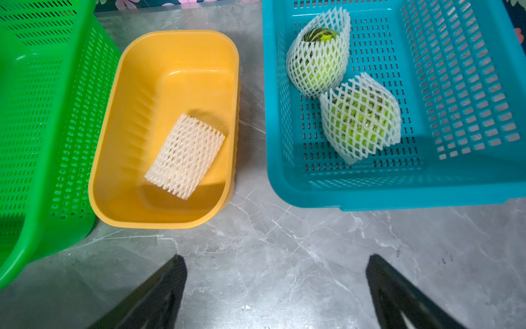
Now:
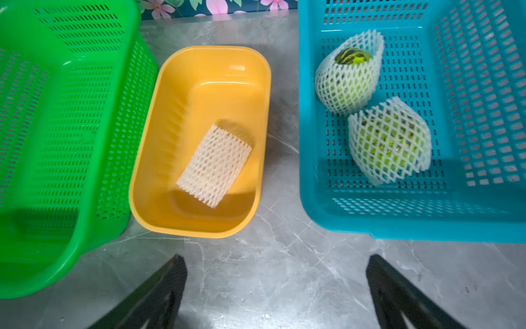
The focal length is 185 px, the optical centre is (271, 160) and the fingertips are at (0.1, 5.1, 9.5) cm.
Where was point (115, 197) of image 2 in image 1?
[75, 195]
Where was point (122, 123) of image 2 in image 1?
[79, 115]
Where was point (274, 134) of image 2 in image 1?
[248, 121]
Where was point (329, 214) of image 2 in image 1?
[298, 191]
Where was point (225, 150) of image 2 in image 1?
[195, 139]
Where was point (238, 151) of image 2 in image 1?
[209, 139]
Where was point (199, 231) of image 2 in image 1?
[167, 222]
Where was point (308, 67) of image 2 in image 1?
[275, 46]
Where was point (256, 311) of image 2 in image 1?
[236, 303]
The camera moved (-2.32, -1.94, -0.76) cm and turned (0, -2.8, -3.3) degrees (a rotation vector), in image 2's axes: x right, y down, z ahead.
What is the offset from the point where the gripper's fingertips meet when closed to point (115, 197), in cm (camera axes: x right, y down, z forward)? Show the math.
In image 1: (75, 195)
Lens distortion: small
Without the rotation = (75, 195) rotated by (0, 2.8, 3.3) degrees = (92, 183)
Parallax in x = 92 - 115 = -23 px
Pixels from centre = 92 - 271 = -179 px
Depth = (focal length * move right - pixels from centre * move ahead) / parallax = (185 * (-2.32) - (-179) * (-0.76)) / (-23) = (-429.2 - 136.04) / (-23) = -565.24 / (-23) = 24.6 cm
Right of the camera ~ -20.9 cm
Down from the camera ~ 4.7 cm
From the fingertips = (right, down, depth) - fingertips = (-20.9, 4.7, 24.6) - (0.1, 5.1, 9.5) = (-21.0, -0.4, 15.1) cm
Between the fingers? no
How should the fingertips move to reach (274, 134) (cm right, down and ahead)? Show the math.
In image 1: (248, 121)
Lens distortion: small
Without the rotation = (248, 121) rotated by (0, 2.8, 3.3) degrees = (259, 120)
Parallax in x = 259 - 274 = -15 px
Pixels from centre = 259 - 271 = -12 px
Depth = (focal length * move right - pixels from centre * move ahead) / parallax = (185 * (-2.32) - (-12) * (-0.76)) / (-15) = (-429.2 - 9.12) / (-15) = -438.32 / (-15) = 29.2 cm
Right of the camera ~ 0.6 cm
Down from the camera ~ -3.8 cm
From the fingertips = (right, down, depth) - fingertips = (0.6, -3.8, 29.2) - (0.1, 5.1, 9.5) = (0.5, -8.9, 19.7) cm
Between the fingers? no
